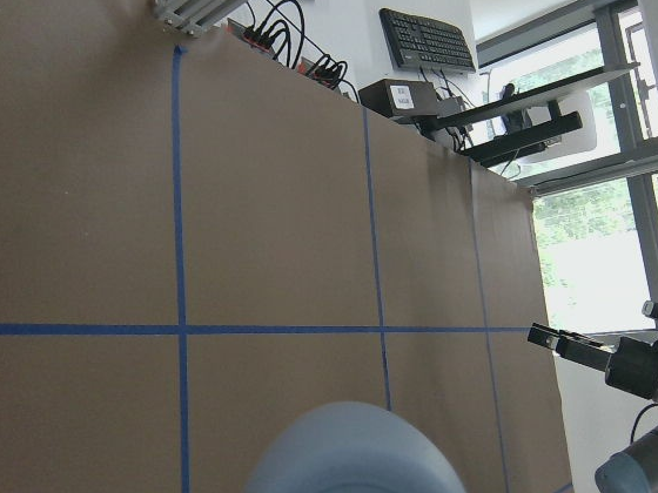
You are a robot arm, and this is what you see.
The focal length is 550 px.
Prompt: What depth does the camera see the spot at pixel (249,174) at?
Response: 73.3 centimetres

Prompt: Find the difference in distance from the camera, the spot at pixel (470,152) versus the spot at pixel (20,113).
Response: 85.9 centimetres

Prompt: I want to know how far the spot at pixel (465,356) is from the camera.
Response: 110.9 centimetres

